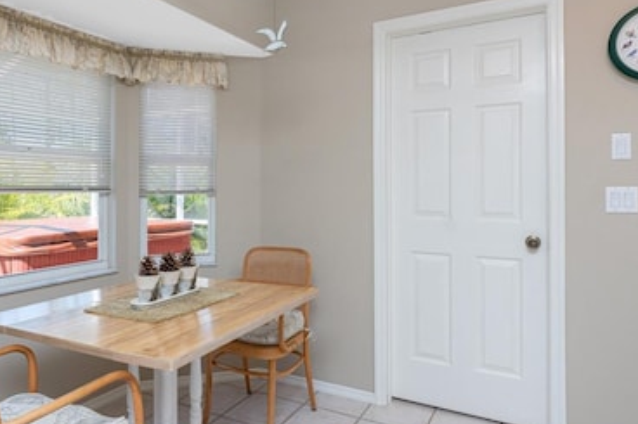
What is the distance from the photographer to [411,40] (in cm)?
261

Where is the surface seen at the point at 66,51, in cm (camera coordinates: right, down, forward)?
(-135, -86, 225)

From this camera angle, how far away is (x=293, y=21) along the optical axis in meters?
2.81

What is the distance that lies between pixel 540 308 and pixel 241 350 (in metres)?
1.55

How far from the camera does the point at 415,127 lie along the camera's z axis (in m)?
2.64

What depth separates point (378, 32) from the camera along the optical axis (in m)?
2.58

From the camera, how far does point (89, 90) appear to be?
2.48m

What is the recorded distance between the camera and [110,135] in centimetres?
262

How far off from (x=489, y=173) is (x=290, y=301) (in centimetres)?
129

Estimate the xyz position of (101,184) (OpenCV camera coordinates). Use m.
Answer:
(-1.31, -0.17, 2.59)

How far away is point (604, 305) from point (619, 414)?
495 millimetres

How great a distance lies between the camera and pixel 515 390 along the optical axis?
8.22 feet

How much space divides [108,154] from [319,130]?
1.30 metres

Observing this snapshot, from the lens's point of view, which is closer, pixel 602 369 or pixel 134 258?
pixel 602 369

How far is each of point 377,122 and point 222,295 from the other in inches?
51.7

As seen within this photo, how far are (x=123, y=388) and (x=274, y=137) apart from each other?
70.7 inches

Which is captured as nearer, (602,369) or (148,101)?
(602,369)

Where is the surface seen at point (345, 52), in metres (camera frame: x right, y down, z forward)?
(0.15, -0.98, 2.69)

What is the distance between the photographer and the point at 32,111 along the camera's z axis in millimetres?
2214

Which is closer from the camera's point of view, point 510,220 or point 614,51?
point 614,51

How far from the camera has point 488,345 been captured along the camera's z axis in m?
2.56
